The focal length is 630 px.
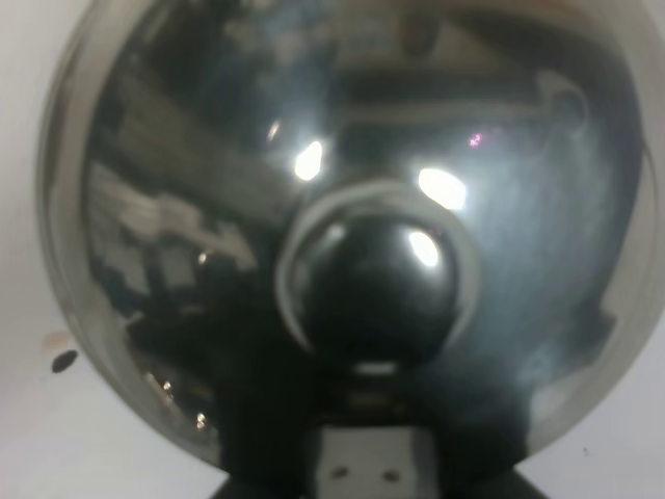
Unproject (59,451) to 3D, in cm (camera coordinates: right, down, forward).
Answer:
(-11.9, 8.7, 27.6)

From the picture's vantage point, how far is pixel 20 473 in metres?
0.270

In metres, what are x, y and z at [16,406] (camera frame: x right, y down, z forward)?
(-0.121, 0.059, 0.242)

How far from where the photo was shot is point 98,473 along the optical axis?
296 millimetres

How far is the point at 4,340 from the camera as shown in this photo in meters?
0.219

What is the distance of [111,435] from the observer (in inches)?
11.36

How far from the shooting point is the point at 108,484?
0.304 m

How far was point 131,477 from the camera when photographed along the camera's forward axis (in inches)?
12.22

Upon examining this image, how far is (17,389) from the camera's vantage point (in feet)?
0.777

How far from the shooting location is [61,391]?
253 millimetres

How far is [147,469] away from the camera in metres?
0.313

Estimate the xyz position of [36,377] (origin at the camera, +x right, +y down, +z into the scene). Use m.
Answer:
(-0.112, 0.048, 0.240)
